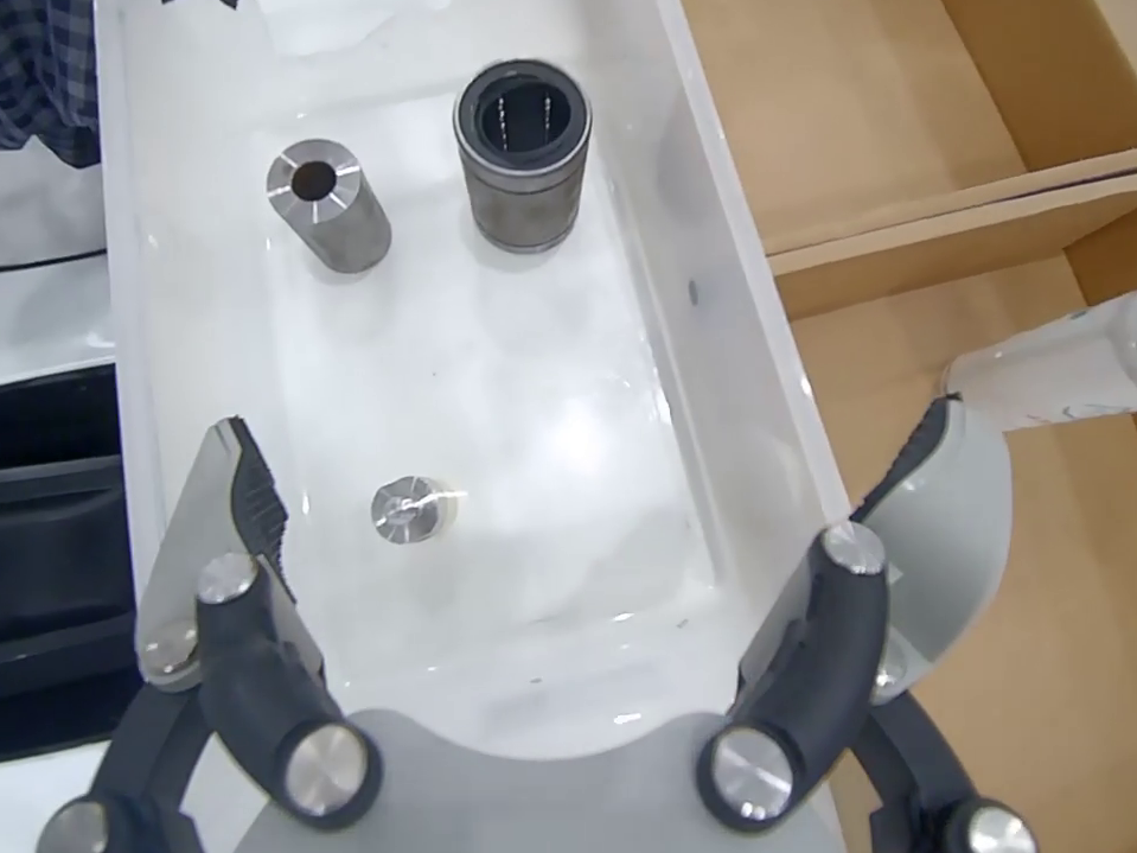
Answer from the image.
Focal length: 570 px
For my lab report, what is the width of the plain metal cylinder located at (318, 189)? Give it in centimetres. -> ~3.6 centimetres
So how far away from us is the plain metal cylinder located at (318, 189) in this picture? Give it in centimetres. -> ~23.2 centimetres
